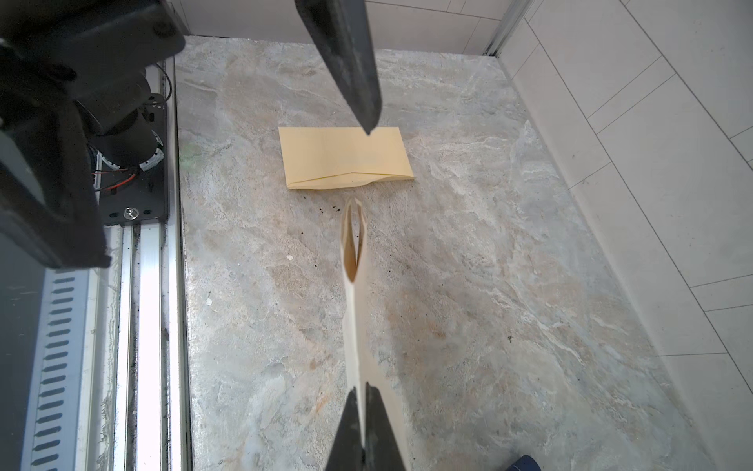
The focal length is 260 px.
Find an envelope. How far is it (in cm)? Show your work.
Location: (346, 157)
Endpoints: (282, 158), (408, 158)
Span in the image = 408 - 282 = 126 px
Physical span: about 21.9 cm
Depth = focal length * physical span / span in the image = 260 * 21.9 / 126 = 45.2 cm
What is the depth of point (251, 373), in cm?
31.4
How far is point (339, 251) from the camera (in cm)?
39.0
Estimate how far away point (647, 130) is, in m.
0.456
